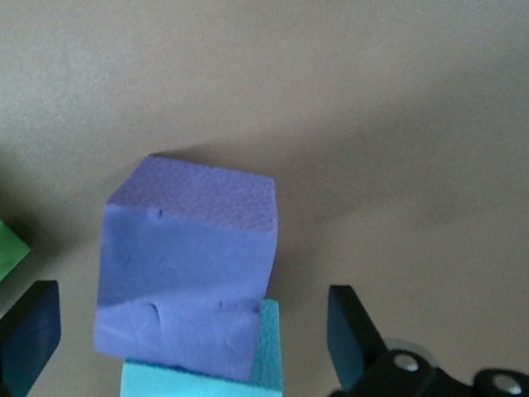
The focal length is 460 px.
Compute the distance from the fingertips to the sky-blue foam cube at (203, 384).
2.8 cm

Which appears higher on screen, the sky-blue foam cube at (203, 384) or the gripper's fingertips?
the gripper's fingertips

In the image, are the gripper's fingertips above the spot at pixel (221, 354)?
yes

